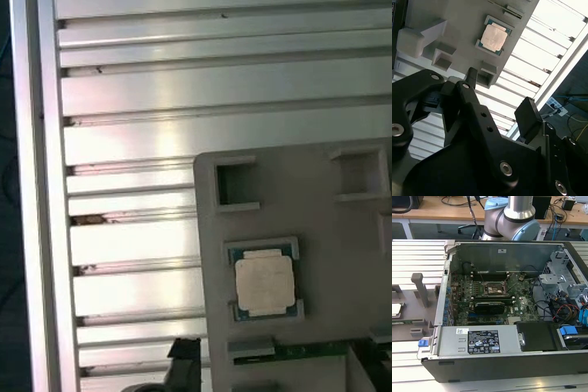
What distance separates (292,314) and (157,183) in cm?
14.6

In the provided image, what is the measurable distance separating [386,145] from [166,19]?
0.666 ft

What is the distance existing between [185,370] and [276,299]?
22.4 cm

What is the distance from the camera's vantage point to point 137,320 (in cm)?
37.3

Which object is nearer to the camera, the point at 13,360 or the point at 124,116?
the point at 124,116

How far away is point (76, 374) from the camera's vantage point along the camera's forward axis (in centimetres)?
37.5

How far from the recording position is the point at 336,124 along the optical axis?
358mm

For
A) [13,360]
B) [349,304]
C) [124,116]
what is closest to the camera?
[349,304]

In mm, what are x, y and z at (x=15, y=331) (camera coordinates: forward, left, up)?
(1208, 445, -335)

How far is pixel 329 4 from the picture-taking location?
0.36 m

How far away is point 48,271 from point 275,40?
259 millimetres

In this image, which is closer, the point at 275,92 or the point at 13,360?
the point at 275,92

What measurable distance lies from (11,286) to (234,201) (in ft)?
3.29

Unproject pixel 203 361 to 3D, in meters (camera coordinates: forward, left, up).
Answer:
(0.362, -0.006, -0.128)

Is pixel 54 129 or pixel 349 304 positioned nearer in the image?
pixel 349 304

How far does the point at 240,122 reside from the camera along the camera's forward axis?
0.36 meters

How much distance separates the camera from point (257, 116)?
36.3 cm

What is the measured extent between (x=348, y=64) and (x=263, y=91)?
0.238 ft

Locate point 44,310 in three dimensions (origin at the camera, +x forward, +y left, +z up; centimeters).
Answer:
(37.6, 11.7, -8.9)

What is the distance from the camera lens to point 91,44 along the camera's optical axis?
37.6cm

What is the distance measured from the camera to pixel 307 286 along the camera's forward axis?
35.4cm

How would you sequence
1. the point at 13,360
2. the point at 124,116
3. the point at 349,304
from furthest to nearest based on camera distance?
the point at 13,360
the point at 124,116
the point at 349,304

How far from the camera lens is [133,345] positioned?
0.37 m
